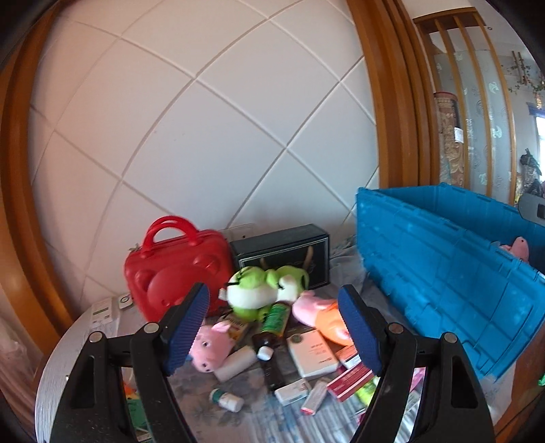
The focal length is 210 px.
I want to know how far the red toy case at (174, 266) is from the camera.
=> 45.4 cm
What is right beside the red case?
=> A black box
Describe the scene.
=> Many small items, including soft toys, bottles and little boxes, are spread over a pale surface. A red case and a black box stand at the back, with a large blue bin on the right. Behind them are a white quilted panel and brown curtains, and dark gripper fingers show at the bottom.
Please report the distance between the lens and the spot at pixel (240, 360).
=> 37.8 cm
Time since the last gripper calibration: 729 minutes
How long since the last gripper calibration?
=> 729 minutes
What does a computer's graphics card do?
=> It processes and produces the images shown on the screen.
